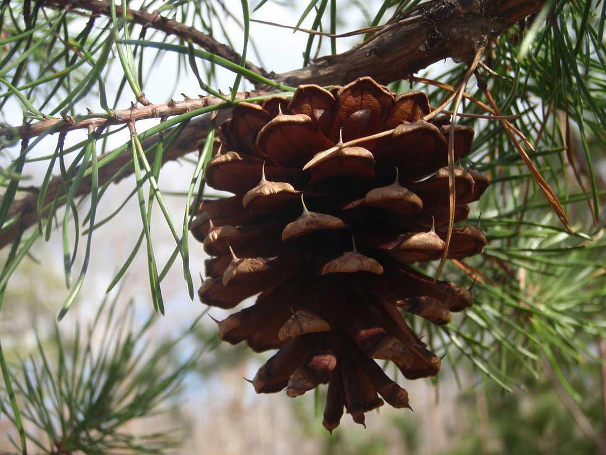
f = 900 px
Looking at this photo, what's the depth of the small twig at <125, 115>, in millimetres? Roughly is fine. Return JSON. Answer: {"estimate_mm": 143}
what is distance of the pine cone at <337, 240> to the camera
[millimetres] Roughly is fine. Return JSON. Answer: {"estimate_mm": 153}
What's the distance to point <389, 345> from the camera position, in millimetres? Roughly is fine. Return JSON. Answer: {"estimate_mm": 141}
